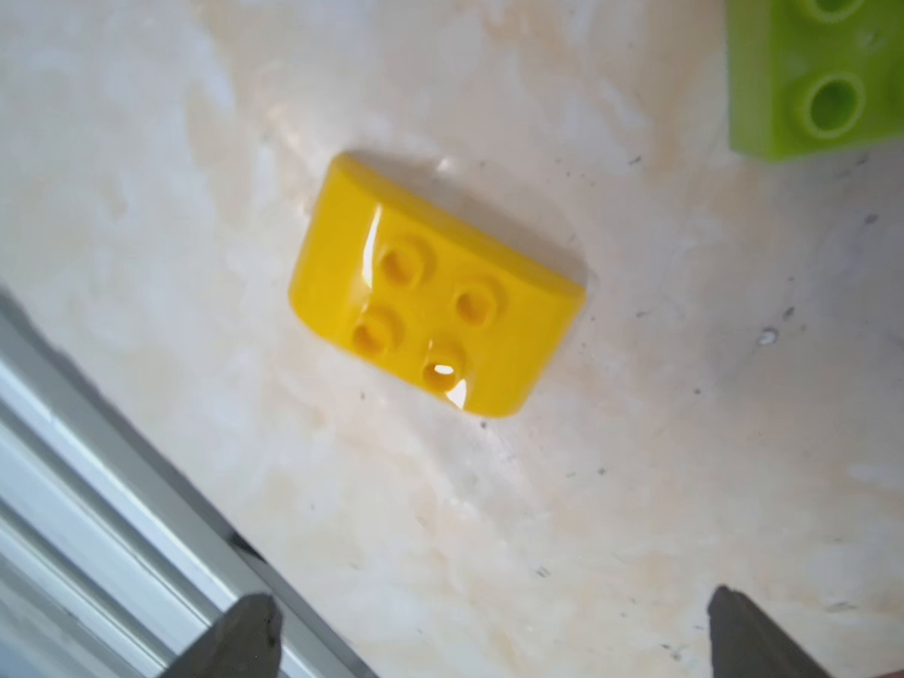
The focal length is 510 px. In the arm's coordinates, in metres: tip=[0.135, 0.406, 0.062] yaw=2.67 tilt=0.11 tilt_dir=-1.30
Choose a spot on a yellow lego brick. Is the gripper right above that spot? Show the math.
Yellow lego brick: pixel (421, 294)
Going straight down, the gripper lands at: (512, 444)
Error right in the image ≈ -0.018 m
Error up in the image ≈ 0.047 m
Image right, in the arm's axes = (cos(yaw), sin(yaw)) = (cos(2.67), sin(2.67)) = (-0.891, 0.454)
Image up, in the arm's axes = (-sin(yaw), cos(yaw)) = (-0.454, -0.891)
Move = error right · image right + error up · image up = -0.018 · (-0.891, 0.454) + 0.047 · (-0.454, -0.891) = (-0.005, -0.050) m
Goal = tip + move = (0.135, 0.406) + (-0.005, -0.050) = (0.130, 0.356) m
Distance to move = √((-0.005)² + (-0.050)²) = 0.050 m
Lined up (within 0.02 m)? 0.050 ≥ 0.02, so no
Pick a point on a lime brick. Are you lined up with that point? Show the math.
Lime brick: pixel (854, 1)
Going straight down, the gripper lands at: (512, 444)
Error right in the image ≈ 0.052 m
Error up in the image ≈ 0.095 m
Image right, in the arm's axes = (cos(yaw), sin(yaw)) = (cos(2.67), sin(2.67)) = (-0.891, 0.454)
Image up, in the arm's axes = (-sin(yaw), cos(yaw)) = (-0.454, -0.891)
Move = error right · image right + error up · image up = 0.052 · (-0.891, 0.454) + 0.095 · (-0.454, -0.891) = (-0.089, -0.061) m
Goal = tip + move = (0.135, 0.406) + (-0.089, -0.061) = (0.046, 0.345) m
Distance to move = √((-0.089)² + (-0.061)²) = 0.108 m
Lined up (within 0.02 m)? 0.108 ≥ 0.02, so no
